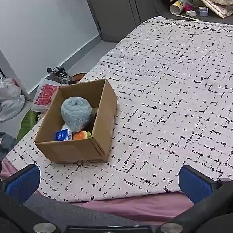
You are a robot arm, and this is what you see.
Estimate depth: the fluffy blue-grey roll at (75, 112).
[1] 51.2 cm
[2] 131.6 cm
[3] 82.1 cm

1

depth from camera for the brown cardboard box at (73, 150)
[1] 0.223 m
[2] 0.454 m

2

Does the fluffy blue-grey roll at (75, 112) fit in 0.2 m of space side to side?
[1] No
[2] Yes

2

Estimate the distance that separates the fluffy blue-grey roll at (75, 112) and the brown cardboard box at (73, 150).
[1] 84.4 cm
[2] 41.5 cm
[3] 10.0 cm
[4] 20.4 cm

3

